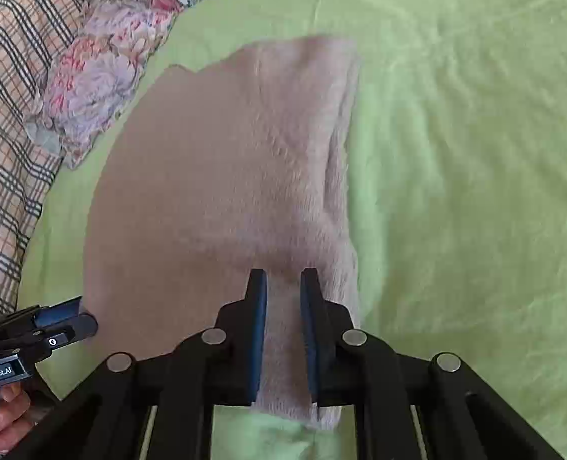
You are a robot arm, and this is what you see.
Camera distance of the pink-flowered pillow near (102,88) (cm)? Number only.

50.3

What is the depth value of the green sheet near (510,117) (cm)? Number only.

14.2

How far off is the point at (411,92) from the pink-flowered pillow near (102,88) (cm)? Number only.

58.4

Answer this for the image: the point at (41,229) closer to the camera than the point at (538,269)? Answer yes or no.

No

Tell me the distance between the camera and the point at (53,380). Measure in cm. Number only.

22.4

Guess how far the point at (281,134) is from the lens. Measure in cm. Number only.

16.3

What's the distance from my viewpoint to the point at (502,266) (cm)? Number only.

11.4

